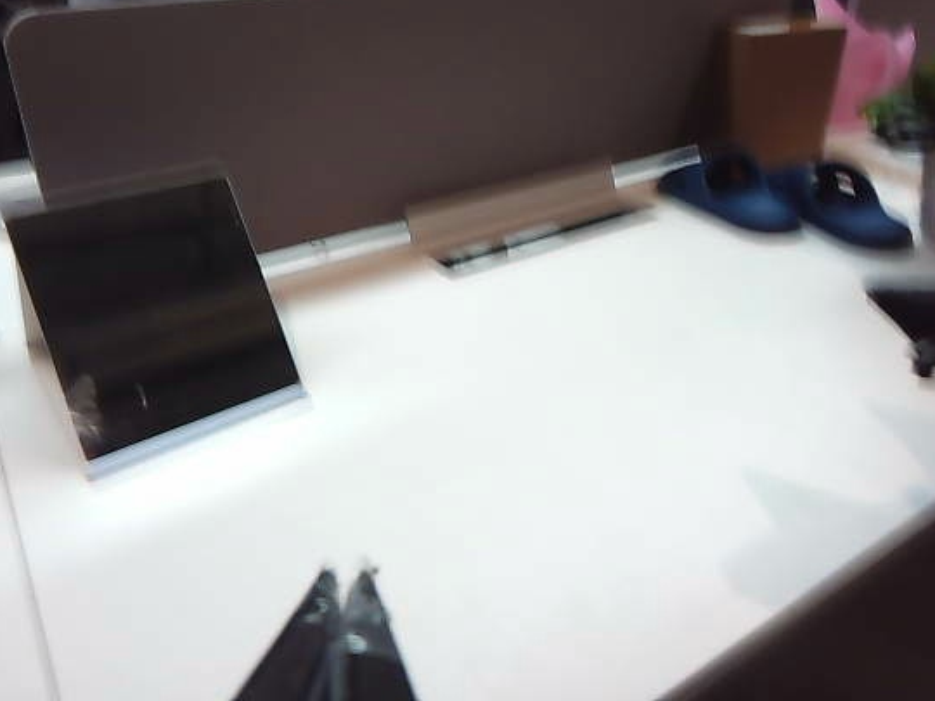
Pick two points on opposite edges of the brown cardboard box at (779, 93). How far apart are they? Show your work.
True span ≈ 16.5 cm
Endpoints: (729, 93), (833, 93)
Span in the image = 833 - 729 = 104 px
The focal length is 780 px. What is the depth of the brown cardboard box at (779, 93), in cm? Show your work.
Depth = focal length × true span / span in the image = 780 × 16.5 / 104 = 123.8 cm
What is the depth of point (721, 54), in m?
1.238
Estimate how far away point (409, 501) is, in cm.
61.0
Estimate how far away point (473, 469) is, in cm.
64.0
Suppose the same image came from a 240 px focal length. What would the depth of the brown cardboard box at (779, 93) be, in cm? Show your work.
Depth = focal length × true span / span in the image = 240 × 16.5 / 104 = 38.1 cm
